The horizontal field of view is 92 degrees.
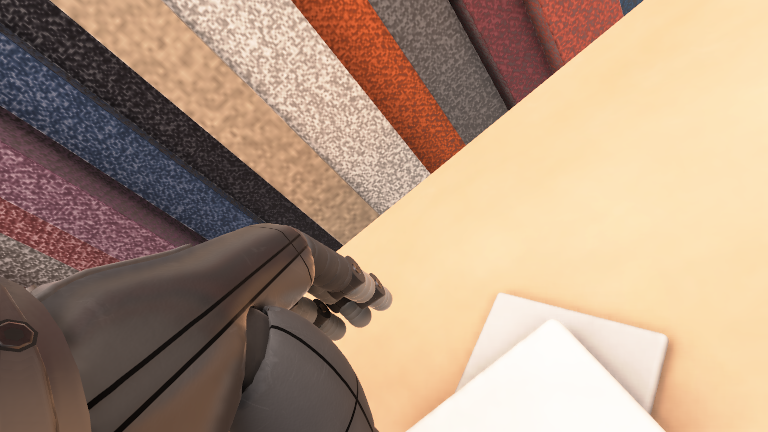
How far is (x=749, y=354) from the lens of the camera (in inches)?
6.82

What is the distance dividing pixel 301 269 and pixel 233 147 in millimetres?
363

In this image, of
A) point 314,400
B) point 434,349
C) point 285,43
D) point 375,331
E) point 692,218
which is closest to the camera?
point 314,400

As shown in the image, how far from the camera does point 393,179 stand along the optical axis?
0.502 meters

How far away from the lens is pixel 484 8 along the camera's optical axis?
447mm

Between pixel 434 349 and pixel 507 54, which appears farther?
pixel 507 54

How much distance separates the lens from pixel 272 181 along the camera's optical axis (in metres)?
0.453

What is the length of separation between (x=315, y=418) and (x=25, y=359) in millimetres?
48

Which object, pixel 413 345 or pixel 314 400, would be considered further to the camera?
pixel 413 345

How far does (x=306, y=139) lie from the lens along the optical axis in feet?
1.453

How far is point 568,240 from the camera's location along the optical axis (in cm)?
26.4

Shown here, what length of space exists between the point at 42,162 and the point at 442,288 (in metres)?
0.460

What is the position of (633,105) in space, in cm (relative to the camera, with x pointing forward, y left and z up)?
(30.2, -20.2, 8.9)

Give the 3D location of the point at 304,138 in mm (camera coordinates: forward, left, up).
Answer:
(442, 94, 92)

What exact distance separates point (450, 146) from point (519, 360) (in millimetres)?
399

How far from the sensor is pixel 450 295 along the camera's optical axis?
298mm

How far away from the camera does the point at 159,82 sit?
14.51 inches

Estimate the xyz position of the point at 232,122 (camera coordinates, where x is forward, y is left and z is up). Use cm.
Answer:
(40.6, 16.5, 10.2)

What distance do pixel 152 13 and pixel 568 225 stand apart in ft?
1.312

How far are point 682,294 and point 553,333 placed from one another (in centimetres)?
7.3

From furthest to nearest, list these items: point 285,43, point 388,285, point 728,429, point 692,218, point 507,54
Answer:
point 507,54 > point 285,43 > point 388,285 > point 692,218 > point 728,429

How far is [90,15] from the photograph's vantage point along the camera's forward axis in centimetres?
32.9

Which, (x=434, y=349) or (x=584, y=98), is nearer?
(x=434, y=349)
